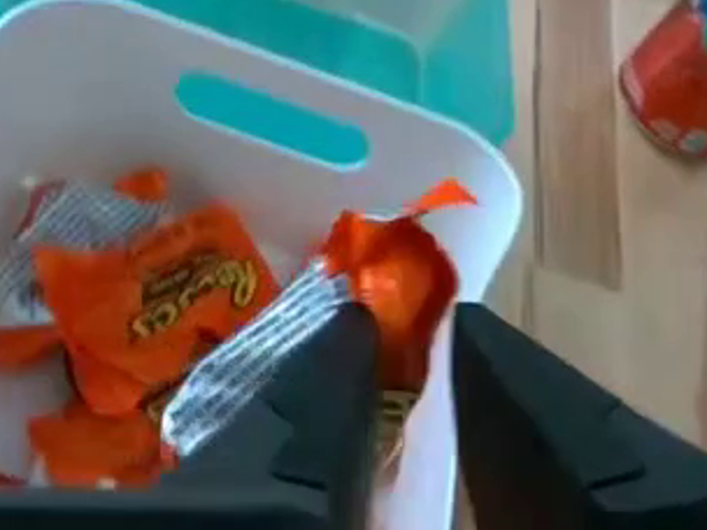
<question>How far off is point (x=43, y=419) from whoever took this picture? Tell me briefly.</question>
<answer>Somewhere near 192 mm.</answer>
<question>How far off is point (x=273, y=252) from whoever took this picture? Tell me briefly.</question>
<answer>Somewhere near 245 mm.</answer>
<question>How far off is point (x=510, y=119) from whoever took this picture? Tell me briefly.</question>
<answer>Somewhere near 241 mm.</answer>
